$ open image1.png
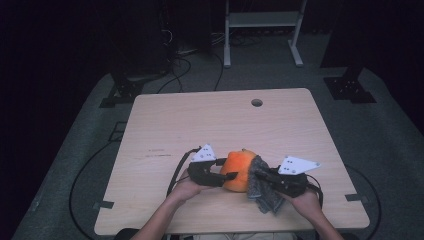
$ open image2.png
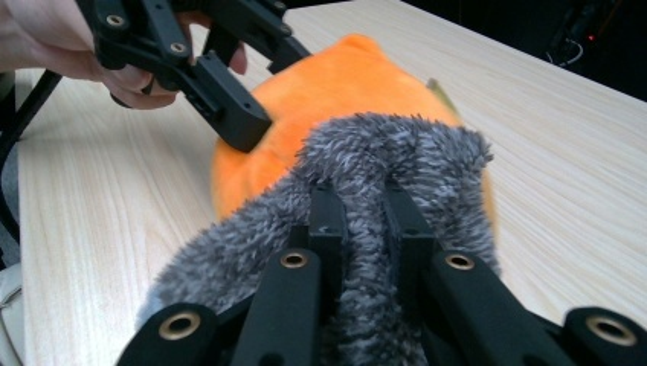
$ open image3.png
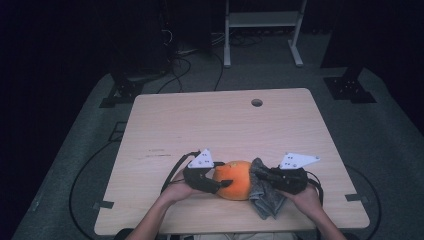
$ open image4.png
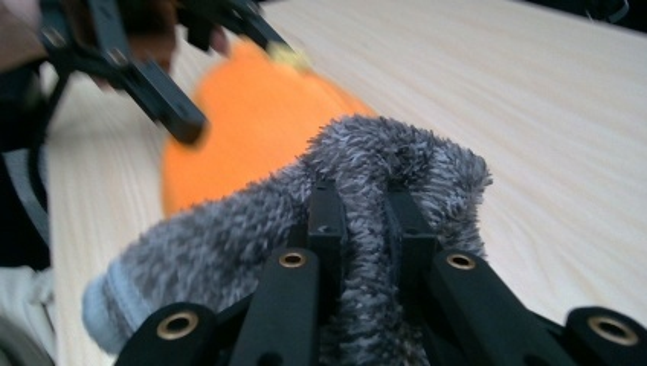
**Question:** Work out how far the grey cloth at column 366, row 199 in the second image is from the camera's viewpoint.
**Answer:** about 8.9 cm

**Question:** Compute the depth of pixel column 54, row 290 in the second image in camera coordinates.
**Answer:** about 18.6 cm

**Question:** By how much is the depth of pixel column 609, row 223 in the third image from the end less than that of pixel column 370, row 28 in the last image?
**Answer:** 19.0 cm

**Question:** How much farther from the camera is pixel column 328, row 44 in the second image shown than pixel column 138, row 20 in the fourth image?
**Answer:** 27.1 cm

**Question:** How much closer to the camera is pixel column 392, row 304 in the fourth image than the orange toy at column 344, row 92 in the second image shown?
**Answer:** 5.5 cm

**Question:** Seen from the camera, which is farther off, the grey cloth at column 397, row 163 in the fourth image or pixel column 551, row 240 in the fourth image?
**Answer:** pixel column 551, row 240 in the fourth image

